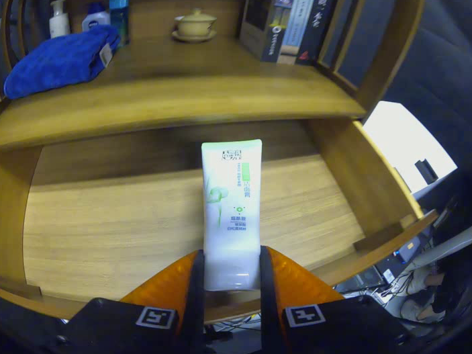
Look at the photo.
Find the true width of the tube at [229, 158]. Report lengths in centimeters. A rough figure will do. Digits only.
4

